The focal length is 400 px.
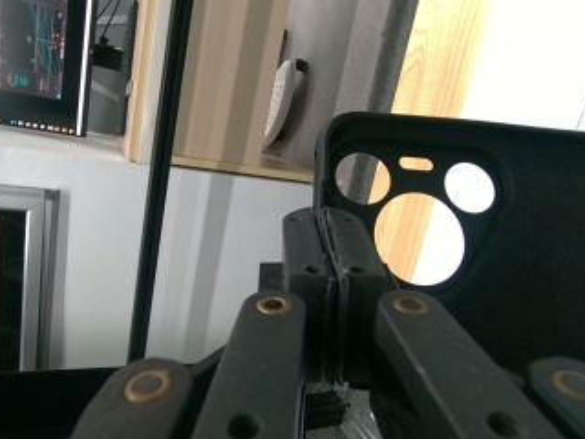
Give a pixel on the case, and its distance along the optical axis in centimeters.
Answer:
(567, 275), 12.7 centimeters

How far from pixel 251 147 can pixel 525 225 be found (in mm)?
1237

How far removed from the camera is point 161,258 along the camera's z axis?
1257 millimetres

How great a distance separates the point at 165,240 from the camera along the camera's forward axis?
4.081 feet

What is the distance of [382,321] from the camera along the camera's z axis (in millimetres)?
70

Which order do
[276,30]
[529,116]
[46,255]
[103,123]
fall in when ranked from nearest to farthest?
[529,116] → [46,255] → [276,30] → [103,123]

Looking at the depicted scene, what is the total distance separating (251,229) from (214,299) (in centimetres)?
27.6

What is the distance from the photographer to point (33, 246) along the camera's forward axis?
1.07m

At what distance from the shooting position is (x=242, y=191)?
1309 millimetres

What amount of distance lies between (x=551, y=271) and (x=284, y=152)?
1.81 m

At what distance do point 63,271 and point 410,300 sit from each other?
127.4 centimetres

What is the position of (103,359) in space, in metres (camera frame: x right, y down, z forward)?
(-0.618, 0.457, 1.268)

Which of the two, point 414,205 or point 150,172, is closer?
point 414,205

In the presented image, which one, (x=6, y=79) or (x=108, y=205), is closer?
(x=108, y=205)

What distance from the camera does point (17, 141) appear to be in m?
1.10

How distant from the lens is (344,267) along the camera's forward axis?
80 millimetres

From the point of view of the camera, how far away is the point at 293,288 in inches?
3.17

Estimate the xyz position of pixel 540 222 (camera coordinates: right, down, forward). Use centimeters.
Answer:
(7.8, 0.1, 12.7)
